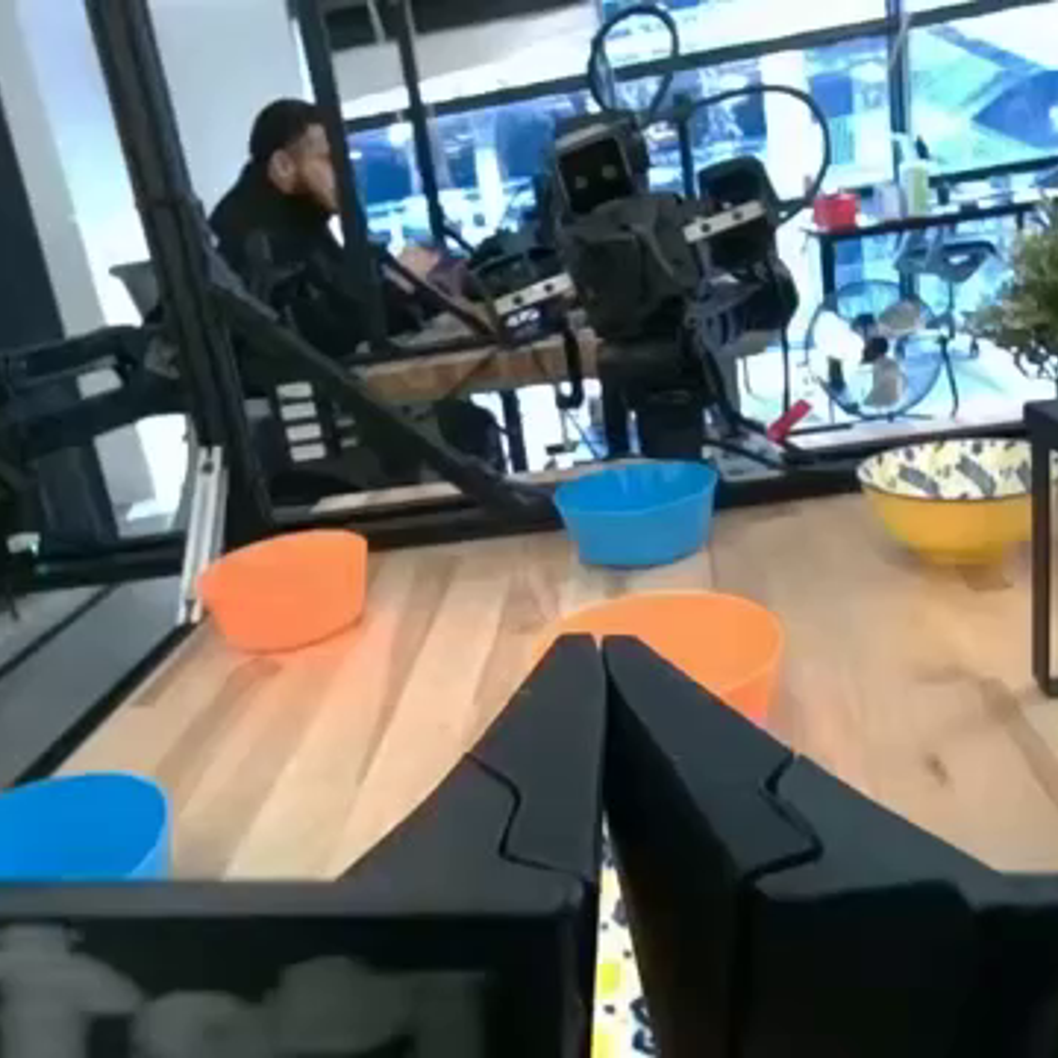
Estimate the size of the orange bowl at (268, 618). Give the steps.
Physical size ≈ 10.5 cm
Opposite edges: (211, 614), (367, 569)
Size in the image = √((367 − 211)² + (614 − 569)²) = 162 px
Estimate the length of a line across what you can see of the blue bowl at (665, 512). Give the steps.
Physical size ≈ 10.3 cm
Opposite edges: (559, 514), (709, 514)
Size in the image = 709 − 559 = 150 px
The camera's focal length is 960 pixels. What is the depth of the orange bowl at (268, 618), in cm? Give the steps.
Depth = focal length × physical size / size in the image = 960 × 10.5 / 162 = 62.2 cm
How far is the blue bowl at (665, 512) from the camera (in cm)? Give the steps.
Depth = focal length × physical size / size in the image = 960 × 10.3 / 150 = 65.9 cm
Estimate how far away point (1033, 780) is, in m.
0.38
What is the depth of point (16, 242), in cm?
317.7
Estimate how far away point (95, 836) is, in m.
0.41
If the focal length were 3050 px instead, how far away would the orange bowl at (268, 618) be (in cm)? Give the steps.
Depth = focal length × physical size / size in the image = 3050 × 10.5 / 162 = 197.7 cm
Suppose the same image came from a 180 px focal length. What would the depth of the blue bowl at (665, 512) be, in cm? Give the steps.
Depth = focal length × physical size / size in the image = 180 × 10.3 / 150 = 12.4 cm
